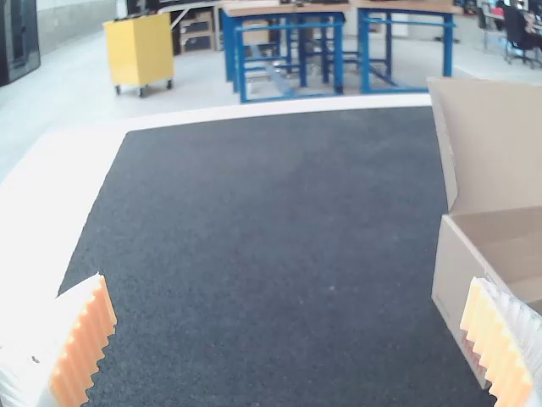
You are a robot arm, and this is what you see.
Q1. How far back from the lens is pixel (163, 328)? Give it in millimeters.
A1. Somewhere near 325 millimeters.

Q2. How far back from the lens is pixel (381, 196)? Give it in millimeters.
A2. Somewhere near 467 millimeters.

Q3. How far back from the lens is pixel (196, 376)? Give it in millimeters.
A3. Somewhere near 288 millimeters.

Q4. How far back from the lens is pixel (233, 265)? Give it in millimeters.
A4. Somewhere near 382 millimeters.

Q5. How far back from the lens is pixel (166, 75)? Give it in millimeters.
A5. Somewhere near 2940 millimeters.

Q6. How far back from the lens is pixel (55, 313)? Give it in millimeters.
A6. Somewhere near 101 millimeters.

